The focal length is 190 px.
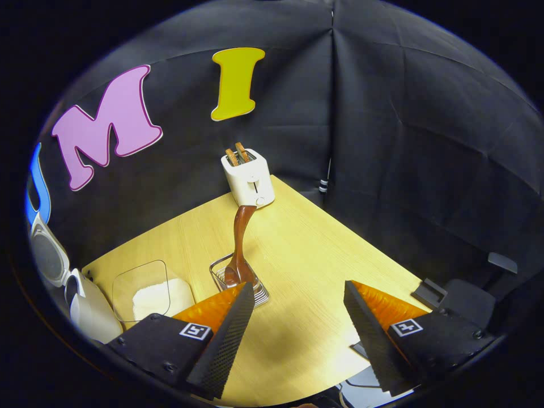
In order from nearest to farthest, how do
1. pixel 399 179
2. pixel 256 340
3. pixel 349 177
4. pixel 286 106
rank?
pixel 256 340, pixel 399 179, pixel 286 106, pixel 349 177

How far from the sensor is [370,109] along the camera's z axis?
18.62 inches

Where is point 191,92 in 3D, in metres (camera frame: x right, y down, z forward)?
(-0.241, -0.361, 0.393)

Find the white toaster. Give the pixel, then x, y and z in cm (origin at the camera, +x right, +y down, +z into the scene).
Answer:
[246, 176], at (-7.4, -9.1, 52.4)

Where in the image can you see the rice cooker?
(89, 306)

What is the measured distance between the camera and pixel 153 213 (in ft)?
1.937

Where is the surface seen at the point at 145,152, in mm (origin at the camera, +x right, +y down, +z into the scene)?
(-384, -175, 432)

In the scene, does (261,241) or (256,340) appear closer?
(256,340)

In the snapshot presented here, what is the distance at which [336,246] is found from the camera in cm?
41.3

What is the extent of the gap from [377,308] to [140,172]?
0.646 metres

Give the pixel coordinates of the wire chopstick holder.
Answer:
(261, 294)

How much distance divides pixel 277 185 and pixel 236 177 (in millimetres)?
224

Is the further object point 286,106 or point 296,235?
point 286,106

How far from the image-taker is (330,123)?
2.135 ft

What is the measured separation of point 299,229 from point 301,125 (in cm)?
46.4

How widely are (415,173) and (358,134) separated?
25.7 cm

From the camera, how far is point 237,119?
1.880 ft

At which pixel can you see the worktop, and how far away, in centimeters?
(313,255), 40.6 centimeters

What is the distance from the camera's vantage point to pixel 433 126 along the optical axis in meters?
0.333

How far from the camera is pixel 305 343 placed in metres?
0.231

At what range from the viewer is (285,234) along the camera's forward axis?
1.579ft
